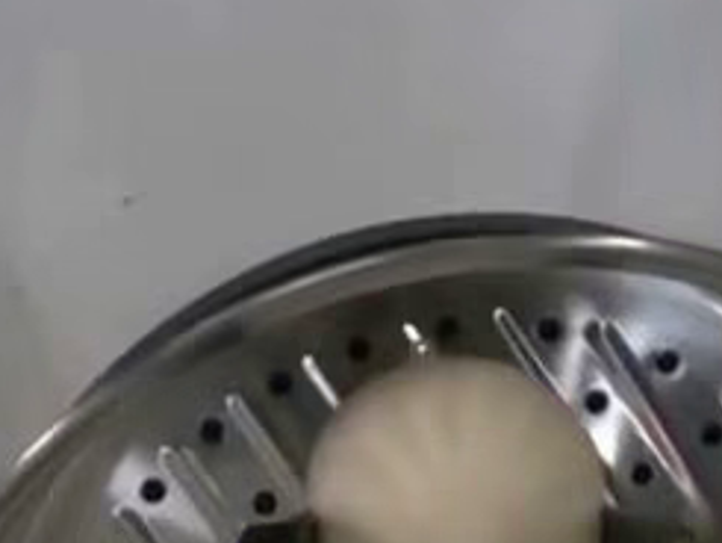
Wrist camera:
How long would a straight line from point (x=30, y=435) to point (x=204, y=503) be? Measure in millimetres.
~174 mm

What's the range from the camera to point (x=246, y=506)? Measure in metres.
It's 0.264 m away.

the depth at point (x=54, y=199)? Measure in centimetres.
Roughly 40.2 cm.

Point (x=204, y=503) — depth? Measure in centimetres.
That's 26.4 cm.

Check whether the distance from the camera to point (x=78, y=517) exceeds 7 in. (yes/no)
yes

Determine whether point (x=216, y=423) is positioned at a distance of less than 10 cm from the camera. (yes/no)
no

